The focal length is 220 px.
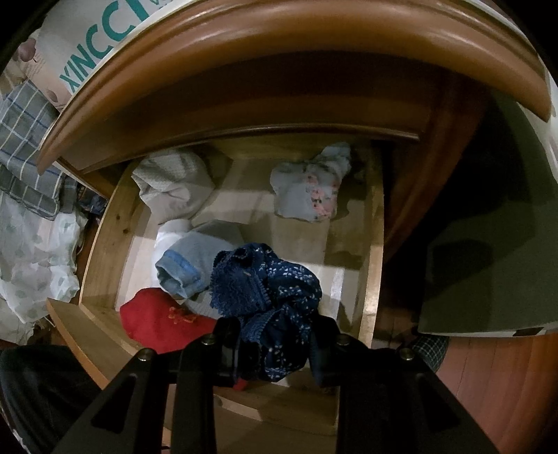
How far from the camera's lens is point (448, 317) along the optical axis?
0.199 m

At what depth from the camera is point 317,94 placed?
83 millimetres

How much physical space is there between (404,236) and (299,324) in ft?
0.530

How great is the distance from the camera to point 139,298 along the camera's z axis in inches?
6.24

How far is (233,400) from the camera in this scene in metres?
0.130

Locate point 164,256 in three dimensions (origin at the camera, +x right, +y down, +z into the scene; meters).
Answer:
(-0.103, 0.014, 0.182)

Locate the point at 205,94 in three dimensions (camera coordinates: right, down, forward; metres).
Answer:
(-0.036, -0.076, 0.089)

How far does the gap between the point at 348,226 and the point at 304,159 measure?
109 mm

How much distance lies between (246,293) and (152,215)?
0.930ft

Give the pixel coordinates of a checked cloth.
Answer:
(24, 140)

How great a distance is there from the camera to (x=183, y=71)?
0.052 meters

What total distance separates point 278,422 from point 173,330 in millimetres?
105

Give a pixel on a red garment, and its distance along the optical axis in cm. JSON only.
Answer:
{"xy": [157, 321], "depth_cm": 14.4}

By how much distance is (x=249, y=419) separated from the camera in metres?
0.117

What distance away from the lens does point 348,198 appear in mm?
234

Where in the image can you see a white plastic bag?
(31,251)

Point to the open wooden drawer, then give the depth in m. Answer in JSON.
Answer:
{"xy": [104, 224], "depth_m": 0.251}

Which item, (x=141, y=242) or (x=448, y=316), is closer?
(x=448, y=316)

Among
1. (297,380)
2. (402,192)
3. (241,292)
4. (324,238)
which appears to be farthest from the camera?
(324,238)

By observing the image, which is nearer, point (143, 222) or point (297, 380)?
point (297, 380)

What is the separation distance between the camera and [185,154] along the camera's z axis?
24.9 cm
